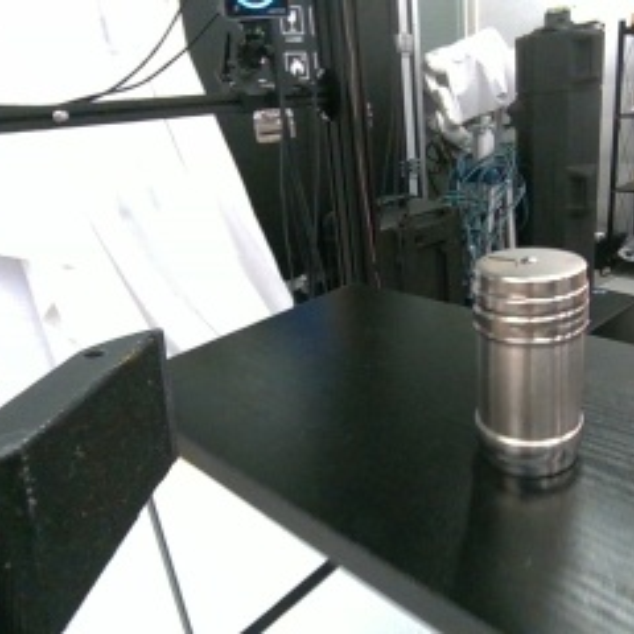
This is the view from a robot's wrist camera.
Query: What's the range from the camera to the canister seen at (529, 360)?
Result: Depth: 20.1 centimeters.
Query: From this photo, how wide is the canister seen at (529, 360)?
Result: I'd estimate 3.7 centimeters.
